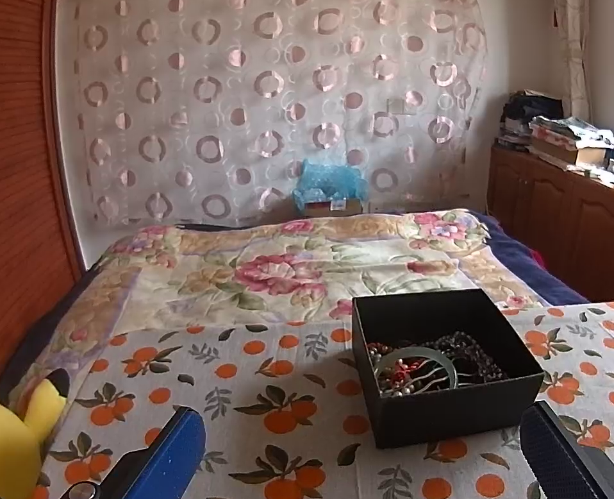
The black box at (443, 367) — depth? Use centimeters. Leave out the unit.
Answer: 29.1
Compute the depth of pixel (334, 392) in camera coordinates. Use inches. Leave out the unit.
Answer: 12.4
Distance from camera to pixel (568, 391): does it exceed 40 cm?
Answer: no
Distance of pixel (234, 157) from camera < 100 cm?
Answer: no
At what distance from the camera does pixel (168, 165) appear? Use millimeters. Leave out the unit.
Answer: 2019
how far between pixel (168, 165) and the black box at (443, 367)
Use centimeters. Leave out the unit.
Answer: 201.2
